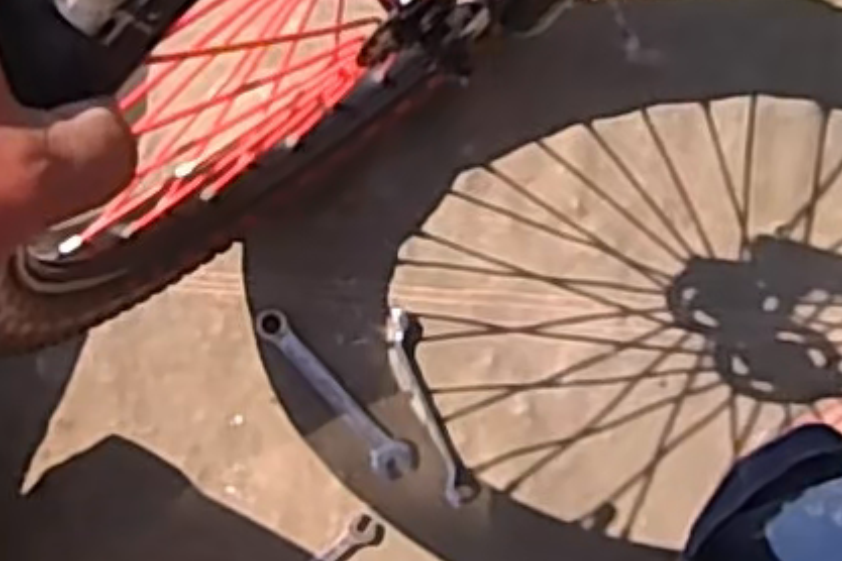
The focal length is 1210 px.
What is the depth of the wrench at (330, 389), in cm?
80.6
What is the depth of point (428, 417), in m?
0.807
